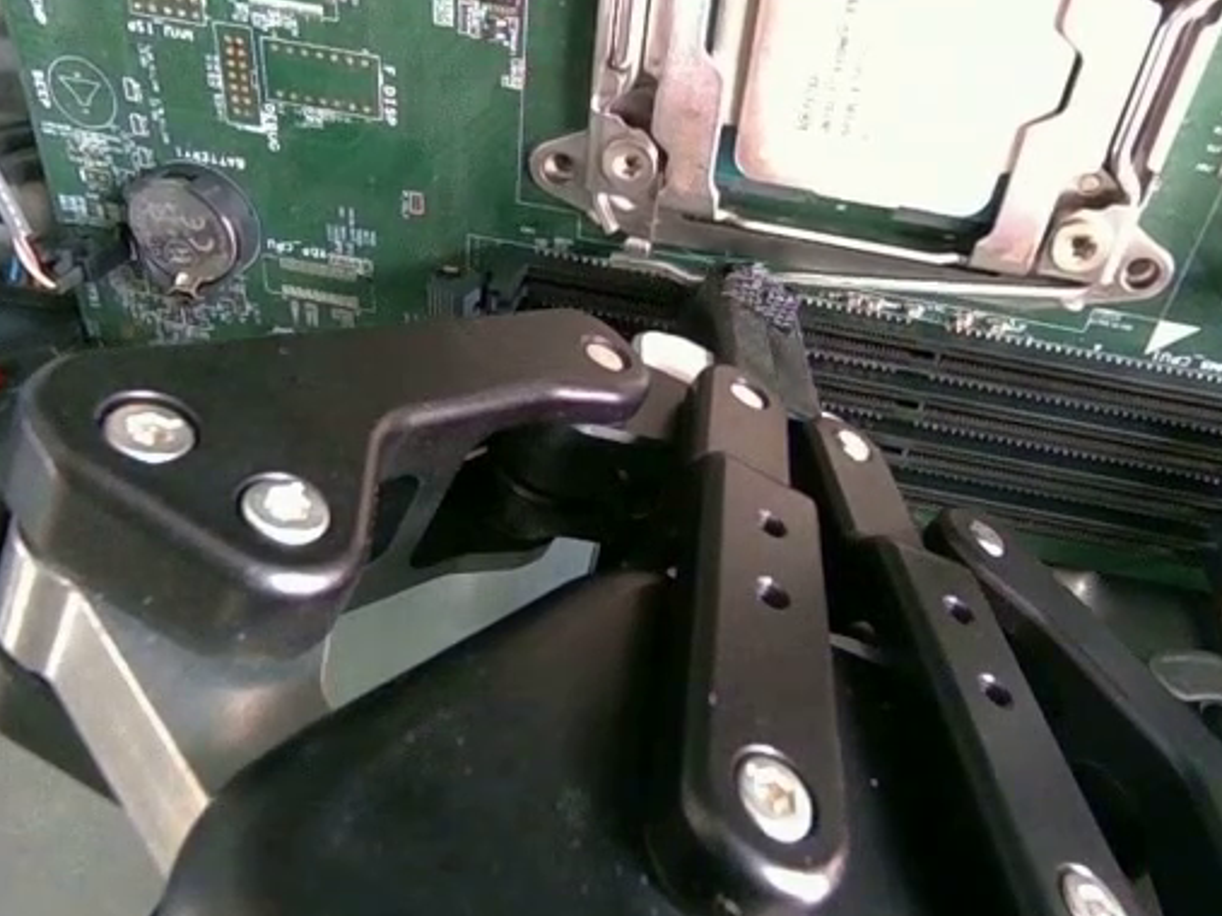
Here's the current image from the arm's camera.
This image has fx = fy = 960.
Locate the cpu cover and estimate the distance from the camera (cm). [664, 32], 13.6 cm
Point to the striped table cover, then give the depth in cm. can't see any striped table cover
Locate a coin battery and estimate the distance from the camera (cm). [181, 225], 16.7 cm
